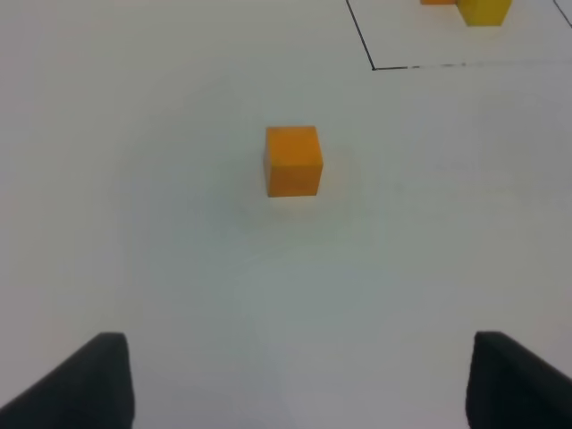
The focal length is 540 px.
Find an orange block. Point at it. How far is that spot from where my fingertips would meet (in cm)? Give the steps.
Where the fingertips would meet: at (305, 349), depth: about 12.4 cm
Orange block: at (292, 156), depth: about 39.2 cm
Forward = object depth - fingertip depth = 39.2 - 12.4 = 26.8 cm
Right of the fingertips: about -0.2 cm
Down from the fingertips: about -7.4 cm
Total distance = sqrt(forward^2 + right^2 + down^2) = sqrt(26.8^2 + (-0.2)^2 + (-7.4)^2) = 27.8 cm
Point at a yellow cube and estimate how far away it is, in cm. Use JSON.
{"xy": [474, 15], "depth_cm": 55.9}
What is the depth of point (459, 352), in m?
0.359
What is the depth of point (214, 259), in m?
0.382
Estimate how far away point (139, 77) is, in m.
0.479
